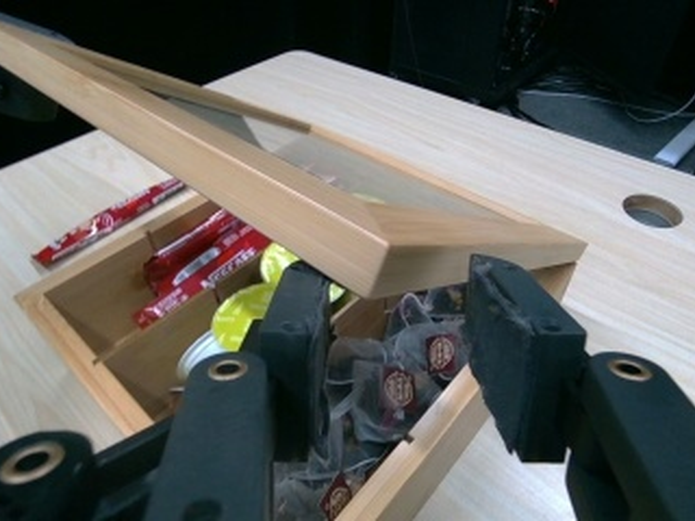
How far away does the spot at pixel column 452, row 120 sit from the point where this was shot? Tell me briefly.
Maybe 553 millimetres.
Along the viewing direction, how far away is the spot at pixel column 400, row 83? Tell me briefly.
630 millimetres from the camera.
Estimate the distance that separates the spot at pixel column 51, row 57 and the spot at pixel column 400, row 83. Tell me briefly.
Roughly 514 millimetres in a straight line.
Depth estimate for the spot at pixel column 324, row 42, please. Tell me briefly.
Roughly 1792 millimetres from the viewpoint.
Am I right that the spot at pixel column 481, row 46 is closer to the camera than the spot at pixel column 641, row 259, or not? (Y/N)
N
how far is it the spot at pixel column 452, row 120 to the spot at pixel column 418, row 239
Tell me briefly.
Roughly 495 millimetres.
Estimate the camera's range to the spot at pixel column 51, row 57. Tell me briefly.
177 millimetres or so.
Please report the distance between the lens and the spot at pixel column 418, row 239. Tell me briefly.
About 98 millimetres.
